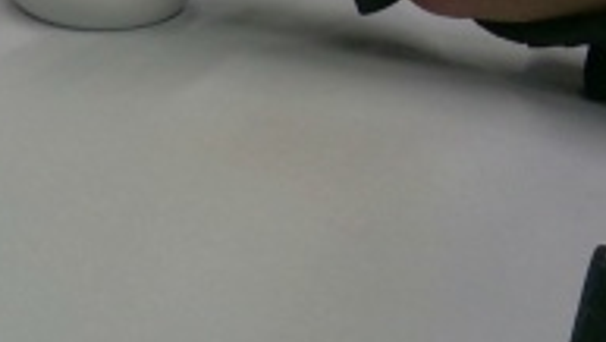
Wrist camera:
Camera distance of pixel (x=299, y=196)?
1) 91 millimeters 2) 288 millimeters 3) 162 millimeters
2) 288 millimeters
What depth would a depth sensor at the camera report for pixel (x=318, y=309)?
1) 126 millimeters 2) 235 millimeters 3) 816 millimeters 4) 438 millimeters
2) 235 millimeters
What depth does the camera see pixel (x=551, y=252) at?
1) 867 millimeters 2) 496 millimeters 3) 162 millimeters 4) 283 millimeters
4) 283 millimeters
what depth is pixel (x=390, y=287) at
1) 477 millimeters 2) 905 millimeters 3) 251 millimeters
3) 251 millimeters
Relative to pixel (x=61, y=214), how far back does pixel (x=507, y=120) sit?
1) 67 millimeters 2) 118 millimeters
2) 118 millimeters
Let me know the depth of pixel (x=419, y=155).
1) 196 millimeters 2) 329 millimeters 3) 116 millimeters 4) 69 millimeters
2) 329 millimeters
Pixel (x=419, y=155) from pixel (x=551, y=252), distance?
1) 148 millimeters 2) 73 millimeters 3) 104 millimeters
2) 73 millimeters
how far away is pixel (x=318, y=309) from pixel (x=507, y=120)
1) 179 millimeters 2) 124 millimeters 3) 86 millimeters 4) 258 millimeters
1) 179 millimeters
